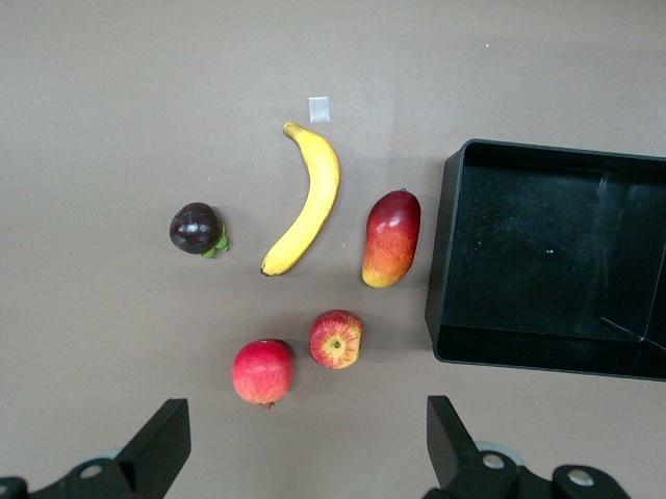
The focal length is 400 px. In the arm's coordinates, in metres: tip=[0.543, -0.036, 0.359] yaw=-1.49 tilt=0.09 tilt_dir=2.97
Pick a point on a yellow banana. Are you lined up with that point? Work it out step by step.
Yellow banana: pixel (311, 200)
Spot straight below the gripper: (334, 252)
Offset right in the picture ≈ -0.025 m
Offset up in the picture ≈ 0.070 m
Picture right, in the arm's axes = (cos(yaw), sin(yaw)) = (cos(-1.49), sin(-1.49)) = (0.081, -0.997)
Picture up, in the arm's axes = (-sin(yaw), cos(yaw)) = (0.997, 0.081)
Move = offset right * picture right + offset up * picture up = -0.025 * (0.081, -0.997) + 0.070 * (0.997, 0.081) = (0.068, 0.031) m
Target = tip + move = (0.543, -0.036) + (0.068, 0.031) = (0.611, -0.005) m
Distance to move = sqrt(0.068^2 + 0.031^2) = 0.075 m
Lined up (within 0.02 m)? 0.075 >= 0.02, so no
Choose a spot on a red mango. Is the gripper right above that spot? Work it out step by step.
Red mango: pixel (391, 238)
Spot straight below the gripper: (334, 252)
Offset right in the picture ≈ 0.067 m
Offset up in the picture ≈ 0.026 m
Picture right, in the arm's axes = (cos(yaw), sin(yaw)) = (cos(-1.49), sin(-1.49)) = (0.081, -0.997)
Picture up, in the arm's axes = (-sin(yaw), cos(yaw)) = (0.997, 0.081)
Move = offset right * picture right + offset up * picture up = 0.067 * (0.081, -0.997) + 0.026 * (0.997, 0.081) = (0.031, -0.065) m
Target = tip + move = (0.543, -0.036) + (0.031, -0.065) = (0.574, -0.101) m
Distance to move = sqrt(0.031^2 + (-0.065)^2) = 0.072 m
Lined up (within 0.02 m)? 0.072 >= 0.02, so no
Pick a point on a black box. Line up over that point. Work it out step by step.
Black box: pixel (440, 260)
Spot straight below the gripper: (334, 252)
Offset right in the picture ≈ 0.122 m
Offset up in the picture ≈ 0.001 m
Picture right, in the arm's axes = (cos(yaw), sin(yaw)) = (cos(-1.49), sin(-1.49)) = (0.081, -0.997)
Picture up, in the arm's axes = (-sin(yaw), cos(yaw)) = (0.997, 0.081)
Move = offset right * picture right + offset up * picture up = 0.122 * (0.081, -0.997) + 0.001 * (0.997, 0.081) = (0.011, -0.122) m
Target = tip + move = (0.543, -0.036) + (0.011, -0.122) = (0.554, -0.158) m
Distance to move = sqrt(0.011^2 + (-0.122)^2) = 0.122 m
Lined up before moving (within 0.02 m)? 0.122 >= 0.02, so no
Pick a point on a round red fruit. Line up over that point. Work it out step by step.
Round red fruit: pixel (262, 371)
Spot straight below the gripper: (334, 252)
Offset right in the picture ≈ -0.087 m
Offset up in the picture ≈ -0.132 m
Picture right, in the arm's axes = (cos(yaw), sin(yaw)) = (cos(-1.49), sin(-1.49)) = (0.081, -0.997)
Picture up, in the arm's axes = (-sin(yaw), cos(yaw)) = (0.997, 0.081)
Move = offset right * picture right + offset up * picture up = -0.087 * (0.081, -0.997) + (-0.132) * (0.997, 0.081) = (-0.139, 0.076) m
Target = tip + move = (0.543, -0.036) + (-0.139, 0.076) = (0.404, 0.040) m
Distance to move = sqrt((-0.139)^2 + 0.076^2) = 0.158 m
Lined up before moving (within 0.02 m)? 0.158 >= 0.02, so no
